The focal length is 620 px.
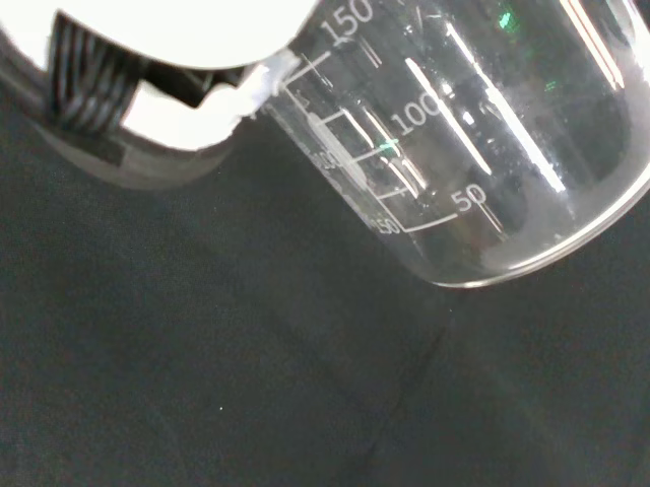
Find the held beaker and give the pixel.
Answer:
(457, 142)

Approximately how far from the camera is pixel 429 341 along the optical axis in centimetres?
32.4

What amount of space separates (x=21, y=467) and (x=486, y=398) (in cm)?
23.4

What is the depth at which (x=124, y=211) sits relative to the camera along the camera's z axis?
23.8cm

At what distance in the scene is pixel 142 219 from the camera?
0.794 ft

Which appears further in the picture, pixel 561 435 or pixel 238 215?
pixel 561 435

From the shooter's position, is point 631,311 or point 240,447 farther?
point 631,311

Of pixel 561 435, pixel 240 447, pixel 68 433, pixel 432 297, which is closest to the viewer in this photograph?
pixel 68 433

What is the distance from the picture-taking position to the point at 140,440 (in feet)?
0.800

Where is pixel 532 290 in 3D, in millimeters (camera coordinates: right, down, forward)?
(120, 27, 366)

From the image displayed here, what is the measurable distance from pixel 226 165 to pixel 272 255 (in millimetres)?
44

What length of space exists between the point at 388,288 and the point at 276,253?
6.6 centimetres

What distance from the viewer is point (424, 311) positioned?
0.321 m

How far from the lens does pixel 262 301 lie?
10.66 inches

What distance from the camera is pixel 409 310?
1.037 feet

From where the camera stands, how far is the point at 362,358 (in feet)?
0.986

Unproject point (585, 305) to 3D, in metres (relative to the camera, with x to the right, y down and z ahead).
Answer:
(0.162, 0.039, 0.393)

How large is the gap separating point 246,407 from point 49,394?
79mm
